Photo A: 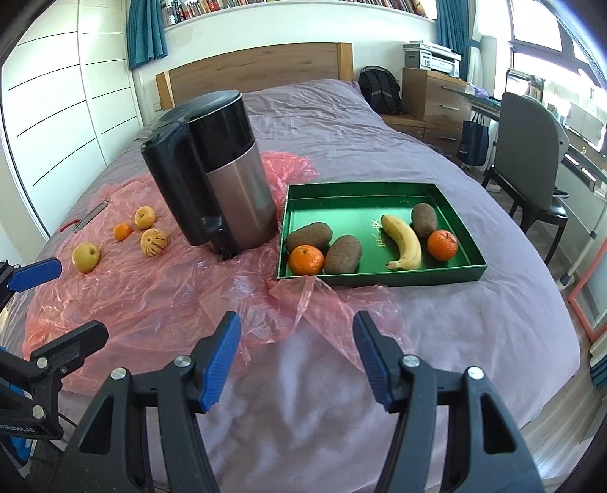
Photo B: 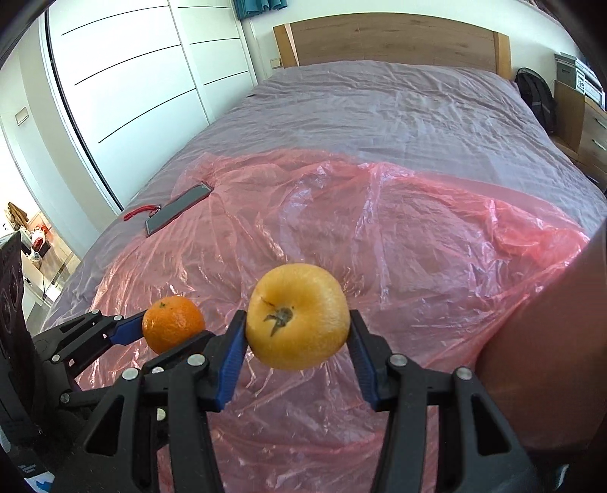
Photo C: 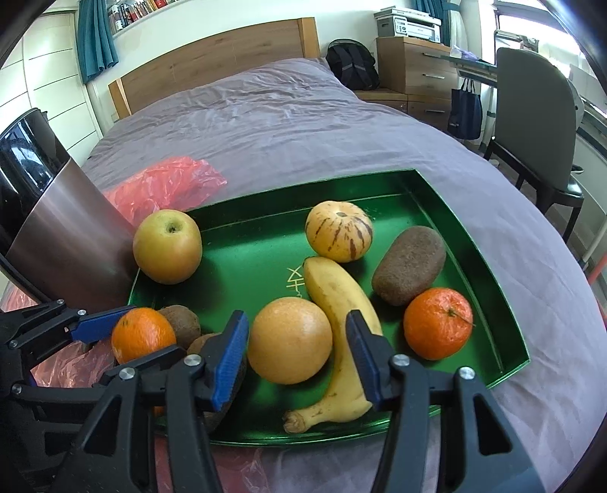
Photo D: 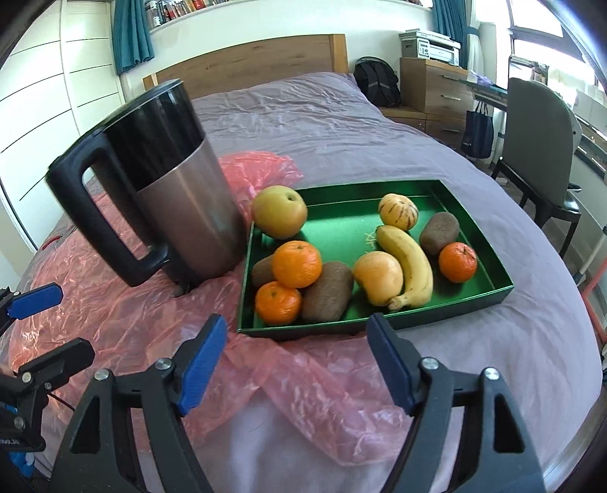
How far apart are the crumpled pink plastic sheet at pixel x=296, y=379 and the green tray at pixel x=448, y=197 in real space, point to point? Roughly 327 millimetres in a straight line.
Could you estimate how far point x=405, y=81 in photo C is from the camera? 1023 millimetres, roughly.
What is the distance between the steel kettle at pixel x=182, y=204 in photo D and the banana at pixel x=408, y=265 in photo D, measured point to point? ~232 millimetres
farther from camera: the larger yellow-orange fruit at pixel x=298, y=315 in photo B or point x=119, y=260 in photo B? Probably point x=119, y=260 in photo B.
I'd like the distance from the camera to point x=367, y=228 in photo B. Maybe 236 millimetres.
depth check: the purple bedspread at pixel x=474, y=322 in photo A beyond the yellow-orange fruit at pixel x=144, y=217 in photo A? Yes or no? No.
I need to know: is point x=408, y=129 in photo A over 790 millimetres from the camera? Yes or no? Yes.
